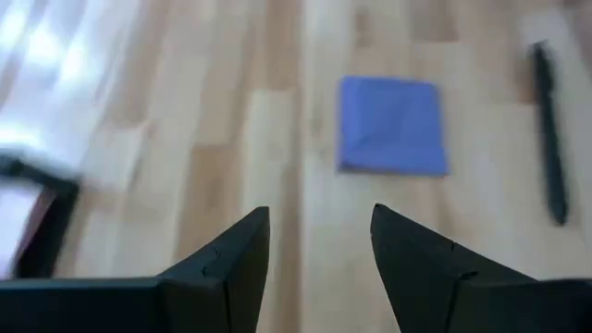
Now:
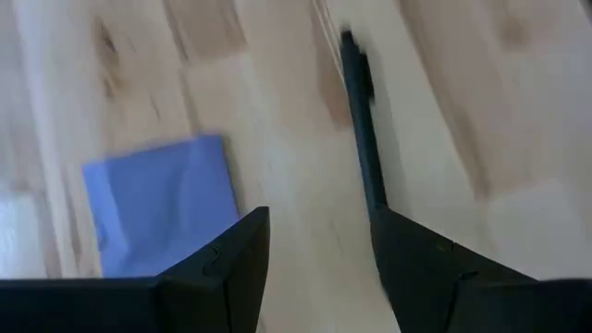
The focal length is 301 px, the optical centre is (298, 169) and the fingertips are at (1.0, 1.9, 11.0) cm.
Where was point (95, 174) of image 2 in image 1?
[346, 85]
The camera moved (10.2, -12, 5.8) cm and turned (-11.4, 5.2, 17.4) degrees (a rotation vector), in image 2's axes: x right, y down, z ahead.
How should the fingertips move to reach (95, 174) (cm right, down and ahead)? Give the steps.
In image 1: (346, 85)
Lens distortion: small
With the camera's turn undone = (346, 85) rotated by (11.4, -5.2, -17.4) degrees = (283, 10)
Disparity in x = 283 - 95 = 188 px
Pixels from centre = 283 - 298 = -15 px
Depth = (focal length * move right - pixels from centre * move ahead) / disparity = (301 * 10.2 - (-15) * 5.8) / 188 = (3070.2 - (-87)) / 188 = 3157.2 / 188 = 16.8 cm
Right of the camera = (x - centre x) * depth / focal length = (95 - 298) * 16.8 / 301 = -11.3 cm
Down from the camera = (y - centre y) * depth / focal length = (174 - 169) * 16.8 / 301 = 0.3 cm
From the fingertips = (right, down, depth) - fingertips = (-11.3, 0.3, 16.8) - (1.0, 1.9, 11.0) = (-12.3, -1.6, 5.8) cm
Is that point where the fingertips would close? no
